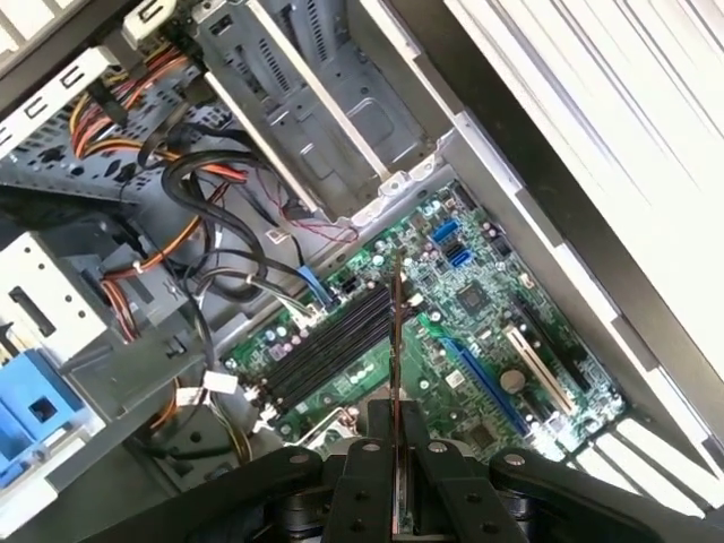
- depth margin the surface at (294, 109) over the surface at (281, 485): 10.4 inches
- the surface at (31, 343) camera distance: 8.7 inches
- 3D dist the surface at (544, 43) to the surface at (31, 343): 16.0 inches
